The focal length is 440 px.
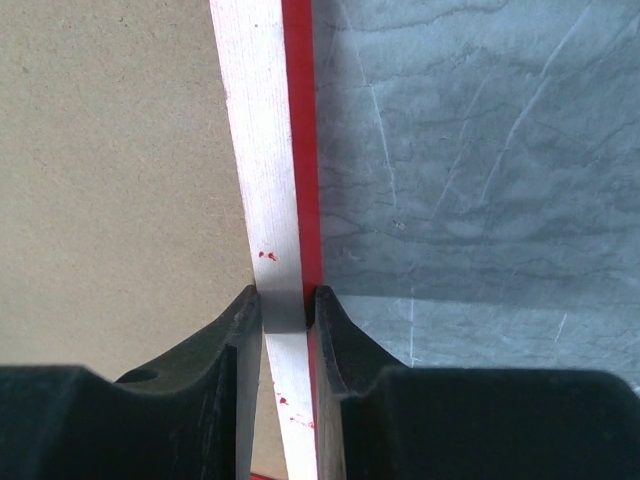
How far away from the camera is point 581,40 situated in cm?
9.1

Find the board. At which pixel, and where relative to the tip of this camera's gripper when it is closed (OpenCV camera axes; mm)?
(42, 149), offset (-87, -50, 0)

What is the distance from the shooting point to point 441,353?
0.161m

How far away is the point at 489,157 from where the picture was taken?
0.112m

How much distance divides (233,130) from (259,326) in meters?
0.049

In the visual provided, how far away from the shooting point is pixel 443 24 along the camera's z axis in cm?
9.6

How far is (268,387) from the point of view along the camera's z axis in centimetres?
19.6

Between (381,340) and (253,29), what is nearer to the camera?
(253,29)

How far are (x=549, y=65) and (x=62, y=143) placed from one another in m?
0.147

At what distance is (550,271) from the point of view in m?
0.128

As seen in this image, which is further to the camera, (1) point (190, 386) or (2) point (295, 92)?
(2) point (295, 92)

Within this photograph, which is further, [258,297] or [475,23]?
[258,297]

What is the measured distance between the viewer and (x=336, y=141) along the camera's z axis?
119 mm

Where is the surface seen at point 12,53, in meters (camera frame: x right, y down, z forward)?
(-0.094, -0.057, 0.128)

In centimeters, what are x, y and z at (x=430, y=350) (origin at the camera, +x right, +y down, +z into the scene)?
(4.0, 4.1, 16.1)

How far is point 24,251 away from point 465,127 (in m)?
0.191

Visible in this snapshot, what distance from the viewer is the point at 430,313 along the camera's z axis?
150 millimetres

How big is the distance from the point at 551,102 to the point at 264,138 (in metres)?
0.068
